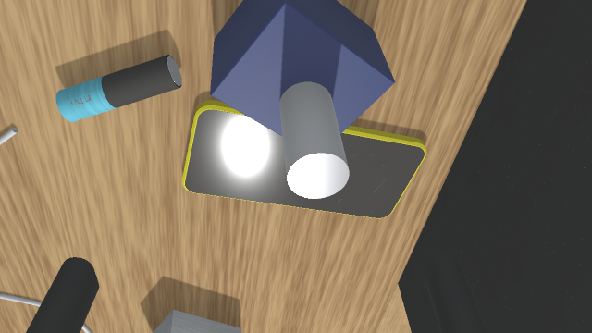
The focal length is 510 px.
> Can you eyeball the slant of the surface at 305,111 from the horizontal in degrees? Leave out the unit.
90
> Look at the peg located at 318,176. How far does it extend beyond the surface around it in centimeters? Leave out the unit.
5.0
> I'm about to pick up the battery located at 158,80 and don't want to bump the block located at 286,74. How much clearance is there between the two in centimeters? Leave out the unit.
2.5
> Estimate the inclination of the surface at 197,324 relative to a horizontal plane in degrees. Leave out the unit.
90
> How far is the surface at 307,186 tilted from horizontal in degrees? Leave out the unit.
0
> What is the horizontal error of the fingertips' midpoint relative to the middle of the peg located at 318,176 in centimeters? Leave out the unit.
3.3
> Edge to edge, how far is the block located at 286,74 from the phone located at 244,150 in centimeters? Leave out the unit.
1.2
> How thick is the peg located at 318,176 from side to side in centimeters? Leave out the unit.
2.5
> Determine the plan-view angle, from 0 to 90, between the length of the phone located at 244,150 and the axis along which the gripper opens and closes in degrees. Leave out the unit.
17
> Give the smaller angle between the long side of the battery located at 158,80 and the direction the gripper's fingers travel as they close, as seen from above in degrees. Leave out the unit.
16
